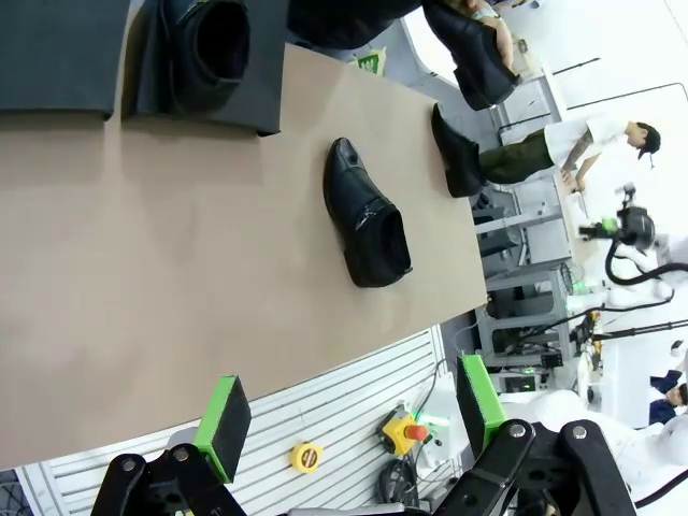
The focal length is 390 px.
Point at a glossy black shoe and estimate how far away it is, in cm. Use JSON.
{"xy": [367, 220], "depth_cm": 62.1}
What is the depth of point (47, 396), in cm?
31.6
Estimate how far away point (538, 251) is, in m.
3.523
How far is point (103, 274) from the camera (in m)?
0.390
